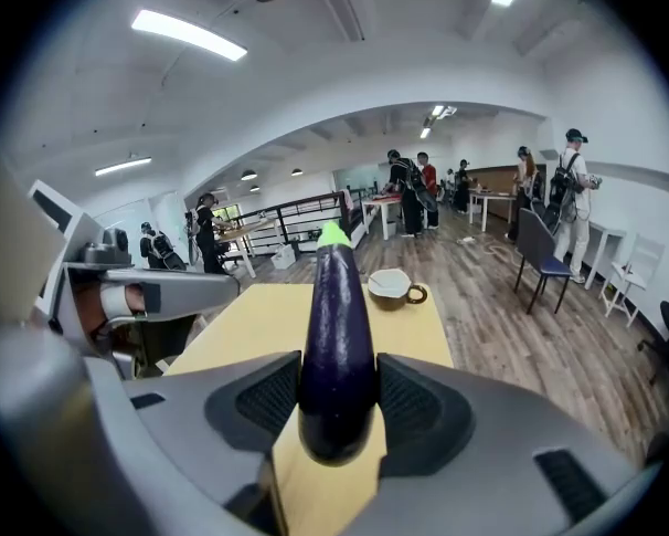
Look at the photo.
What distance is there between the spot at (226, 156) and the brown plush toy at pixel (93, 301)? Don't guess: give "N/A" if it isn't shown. N/A
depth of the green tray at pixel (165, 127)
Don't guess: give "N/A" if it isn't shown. N/A
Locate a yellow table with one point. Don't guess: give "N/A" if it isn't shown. (250, 308)
